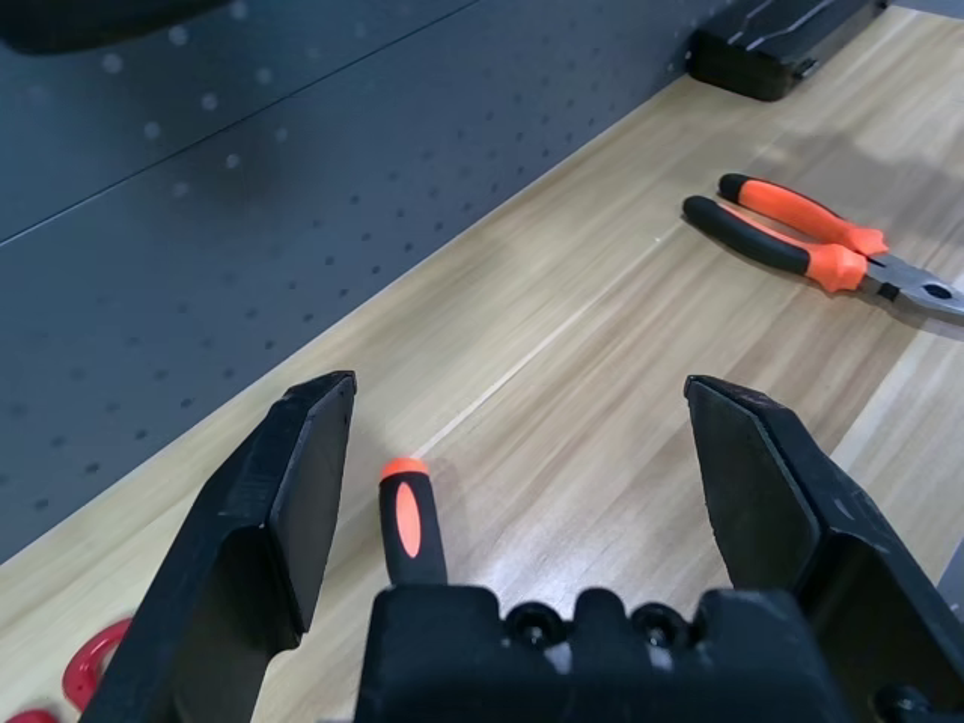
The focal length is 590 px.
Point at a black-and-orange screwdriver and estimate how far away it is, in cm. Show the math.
Location: (407, 500)
Endpoints: (381, 528), (436, 518)
Size in the image = √((436 − 381)² + (528 − 518)²) = 56 px
Real size ≈ 2.2 cm
Distance = focal length × real size ÷ size in the image = 590 × 2.2 ÷ 56 = 23.2 cm
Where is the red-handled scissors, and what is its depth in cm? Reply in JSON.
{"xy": [848, 256], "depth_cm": 30.4}
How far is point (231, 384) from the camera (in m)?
0.30
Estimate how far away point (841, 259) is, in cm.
30.4
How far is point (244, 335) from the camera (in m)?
0.29
